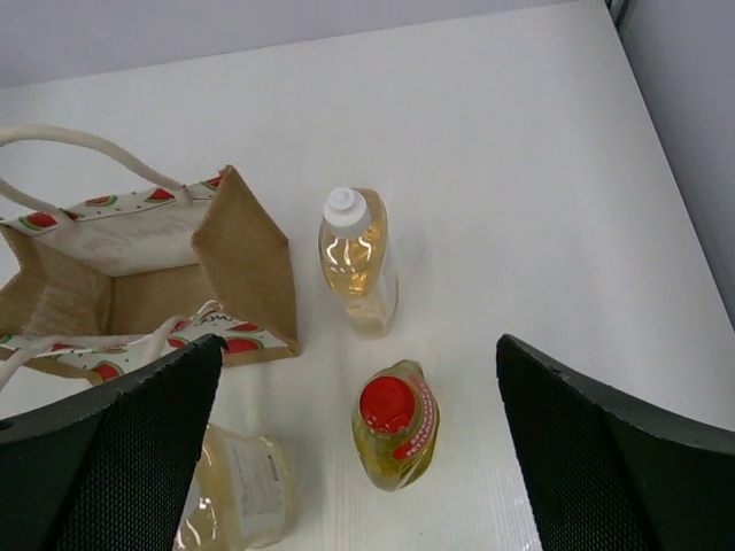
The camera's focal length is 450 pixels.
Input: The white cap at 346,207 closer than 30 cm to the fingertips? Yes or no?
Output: Yes
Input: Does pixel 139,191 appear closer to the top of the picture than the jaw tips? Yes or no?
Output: Yes
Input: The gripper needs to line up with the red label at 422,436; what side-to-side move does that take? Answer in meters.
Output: Right: 0.036 m
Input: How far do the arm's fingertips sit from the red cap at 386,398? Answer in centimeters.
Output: ~9.5 cm
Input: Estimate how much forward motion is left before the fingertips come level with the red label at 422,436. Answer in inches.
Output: ~0.7 in
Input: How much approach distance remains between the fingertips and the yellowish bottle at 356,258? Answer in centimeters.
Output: ~13.9 cm
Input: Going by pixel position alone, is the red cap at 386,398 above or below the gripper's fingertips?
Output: Below
